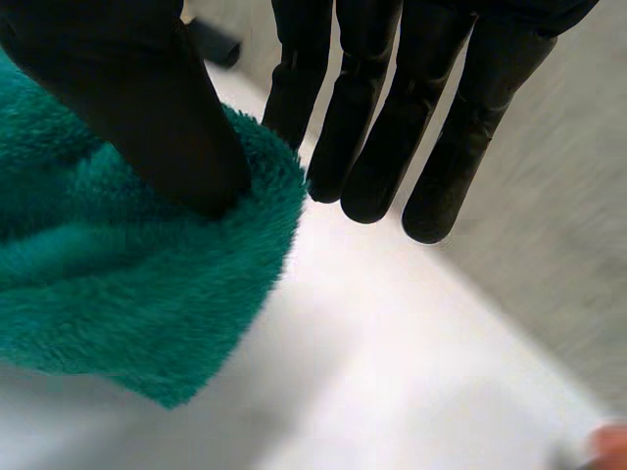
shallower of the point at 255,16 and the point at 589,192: The point at 589,192.
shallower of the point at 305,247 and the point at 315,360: The point at 315,360.
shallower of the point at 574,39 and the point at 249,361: The point at 249,361.
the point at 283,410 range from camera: 23 cm.
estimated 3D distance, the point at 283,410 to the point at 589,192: 55 cm.
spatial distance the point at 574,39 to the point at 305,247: 49 cm.
